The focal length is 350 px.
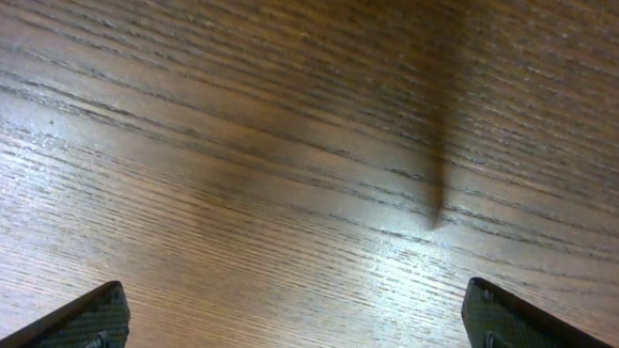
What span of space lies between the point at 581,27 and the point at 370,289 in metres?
0.09

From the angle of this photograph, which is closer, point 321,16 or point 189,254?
point 321,16

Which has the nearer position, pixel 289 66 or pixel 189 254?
pixel 289 66

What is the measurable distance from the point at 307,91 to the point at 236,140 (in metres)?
0.02

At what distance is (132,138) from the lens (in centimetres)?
9.3

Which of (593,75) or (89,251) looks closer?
(593,75)

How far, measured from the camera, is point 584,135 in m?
0.09

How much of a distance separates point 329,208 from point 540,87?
61mm

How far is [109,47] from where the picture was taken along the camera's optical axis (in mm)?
81

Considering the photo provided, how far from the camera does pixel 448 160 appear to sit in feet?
0.31

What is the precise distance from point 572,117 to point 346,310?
9.1 cm

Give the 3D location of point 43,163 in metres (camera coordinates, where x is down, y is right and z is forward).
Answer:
(-0.003, -0.077, 0.097)

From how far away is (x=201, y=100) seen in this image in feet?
0.29

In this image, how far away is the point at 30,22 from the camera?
0.255 ft

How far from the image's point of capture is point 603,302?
122mm

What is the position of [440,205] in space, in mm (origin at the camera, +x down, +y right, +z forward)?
(9, 38, 102)

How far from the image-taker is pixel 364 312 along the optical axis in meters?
0.13

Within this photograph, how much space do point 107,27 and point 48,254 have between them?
3.30 inches

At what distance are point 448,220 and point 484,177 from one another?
1.7 centimetres

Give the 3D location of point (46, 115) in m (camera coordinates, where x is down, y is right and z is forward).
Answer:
(-0.016, -0.070, 0.089)

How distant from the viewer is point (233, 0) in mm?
76
